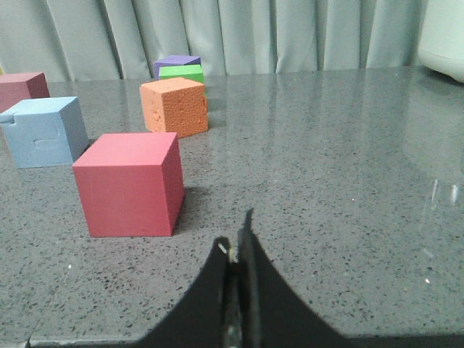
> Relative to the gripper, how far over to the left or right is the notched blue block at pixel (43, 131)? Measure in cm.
left by 19.7 centimeters
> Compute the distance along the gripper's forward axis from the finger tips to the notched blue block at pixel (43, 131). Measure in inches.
10.3 inches
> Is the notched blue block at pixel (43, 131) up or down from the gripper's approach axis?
down
